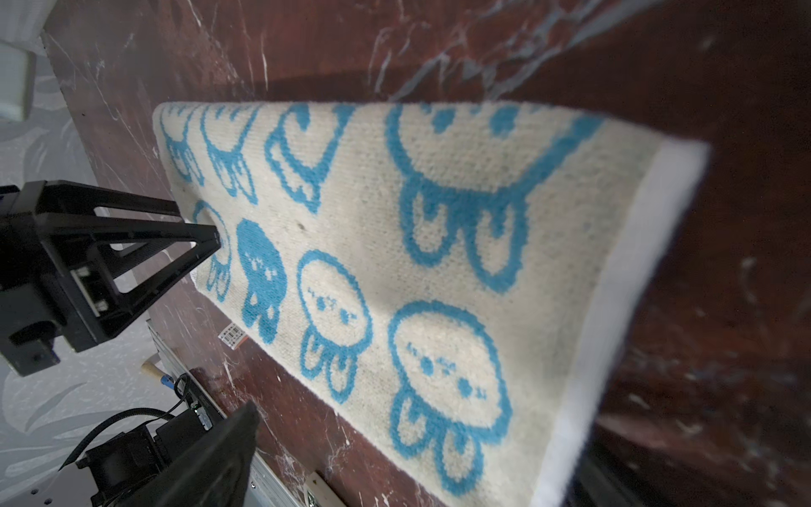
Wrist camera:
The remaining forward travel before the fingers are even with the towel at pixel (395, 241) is 0.023 m.
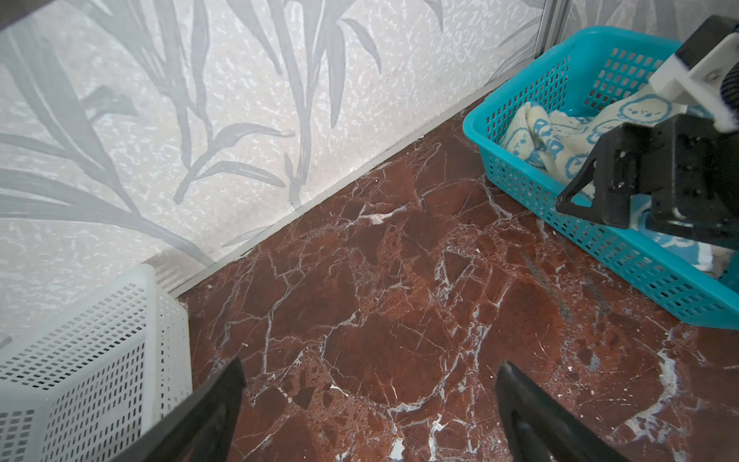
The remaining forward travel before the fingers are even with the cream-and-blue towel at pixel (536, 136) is 0.273 m.
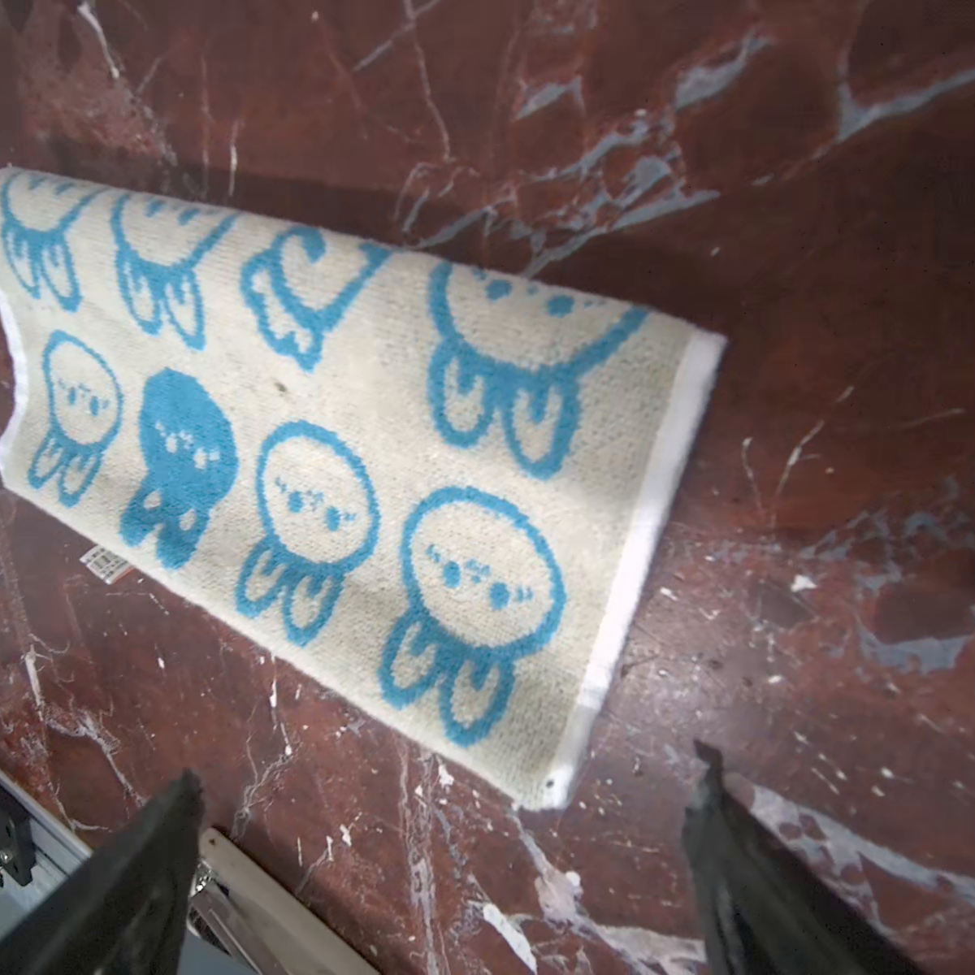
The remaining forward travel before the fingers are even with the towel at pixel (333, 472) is 0.093 m.
